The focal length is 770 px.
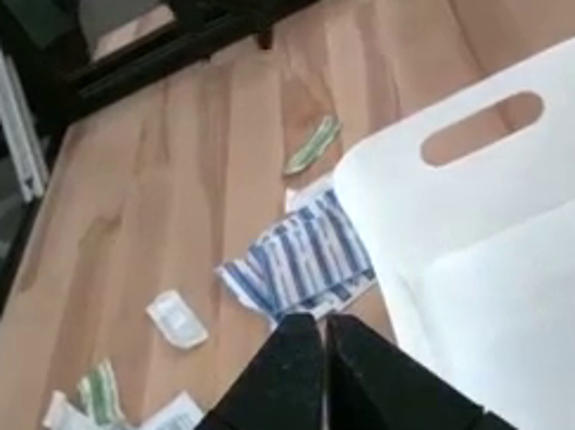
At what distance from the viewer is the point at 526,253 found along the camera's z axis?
36.3cm

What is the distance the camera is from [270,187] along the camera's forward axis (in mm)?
508

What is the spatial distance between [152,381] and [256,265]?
0.089 m

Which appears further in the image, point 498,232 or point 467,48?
point 467,48

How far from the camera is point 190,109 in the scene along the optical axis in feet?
2.133

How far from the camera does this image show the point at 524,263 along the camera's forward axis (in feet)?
1.179

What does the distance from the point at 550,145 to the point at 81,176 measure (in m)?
0.428

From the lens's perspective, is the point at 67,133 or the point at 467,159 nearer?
the point at 467,159

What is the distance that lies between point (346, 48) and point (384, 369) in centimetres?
53.3

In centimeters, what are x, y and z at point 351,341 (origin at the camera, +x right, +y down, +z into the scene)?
(0.8, 1.6, 9.6)

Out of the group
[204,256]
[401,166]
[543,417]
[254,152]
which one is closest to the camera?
[543,417]

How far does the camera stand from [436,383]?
0.083m

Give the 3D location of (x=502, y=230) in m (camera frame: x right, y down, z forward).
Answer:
(0.104, 0.007, 0.378)

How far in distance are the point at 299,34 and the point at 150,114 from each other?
0.493ft

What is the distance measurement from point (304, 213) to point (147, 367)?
0.127 meters

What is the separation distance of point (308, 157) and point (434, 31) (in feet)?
0.446

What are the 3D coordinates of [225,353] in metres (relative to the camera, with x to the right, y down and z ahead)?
(-0.033, 0.075, 0.414)

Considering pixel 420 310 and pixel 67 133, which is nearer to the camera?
pixel 420 310

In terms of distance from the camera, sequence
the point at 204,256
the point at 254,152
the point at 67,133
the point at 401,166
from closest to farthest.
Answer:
the point at 401,166, the point at 204,256, the point at 254,152, the point at 67,133

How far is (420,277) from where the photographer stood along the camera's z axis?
1.239 feet

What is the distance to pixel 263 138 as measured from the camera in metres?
0.560

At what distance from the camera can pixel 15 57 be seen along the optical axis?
712mm

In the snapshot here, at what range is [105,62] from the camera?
0.777 m
